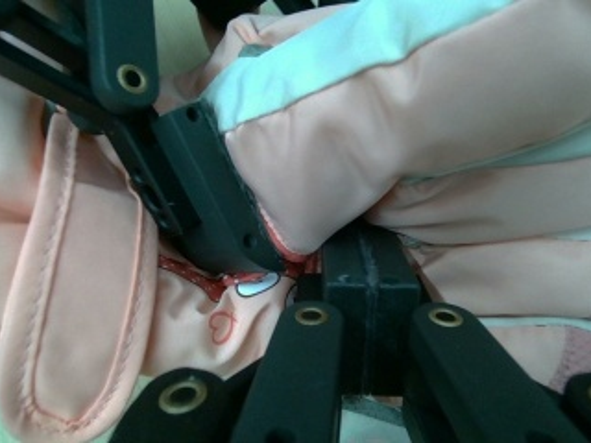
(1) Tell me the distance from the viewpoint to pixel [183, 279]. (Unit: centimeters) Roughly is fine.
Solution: ~13 cm.
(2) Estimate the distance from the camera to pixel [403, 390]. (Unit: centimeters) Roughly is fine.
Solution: ~8 cm.
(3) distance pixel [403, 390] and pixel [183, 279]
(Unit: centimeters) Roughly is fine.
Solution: ~8 cm.
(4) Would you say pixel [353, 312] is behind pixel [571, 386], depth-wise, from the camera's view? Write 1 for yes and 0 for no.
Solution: 1
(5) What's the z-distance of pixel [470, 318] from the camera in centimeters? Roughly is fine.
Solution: ~7 cm.
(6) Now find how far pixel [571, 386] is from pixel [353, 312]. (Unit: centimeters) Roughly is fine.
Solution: ~4 cm.
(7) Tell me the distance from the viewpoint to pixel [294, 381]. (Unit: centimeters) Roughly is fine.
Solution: ~6 cm.
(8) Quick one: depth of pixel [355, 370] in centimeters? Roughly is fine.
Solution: ~8 cm.
